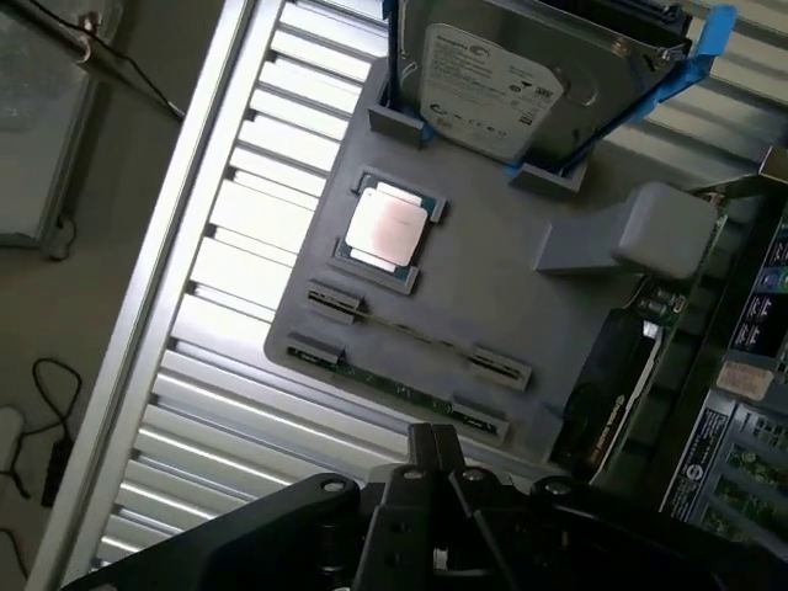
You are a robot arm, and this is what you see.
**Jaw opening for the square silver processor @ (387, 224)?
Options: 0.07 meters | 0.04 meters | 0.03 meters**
0.04 meters

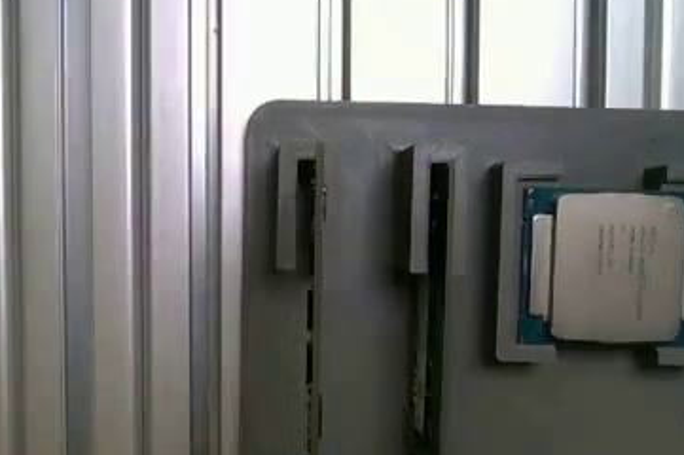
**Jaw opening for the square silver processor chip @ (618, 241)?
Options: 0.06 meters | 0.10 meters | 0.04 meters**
0.04 meters

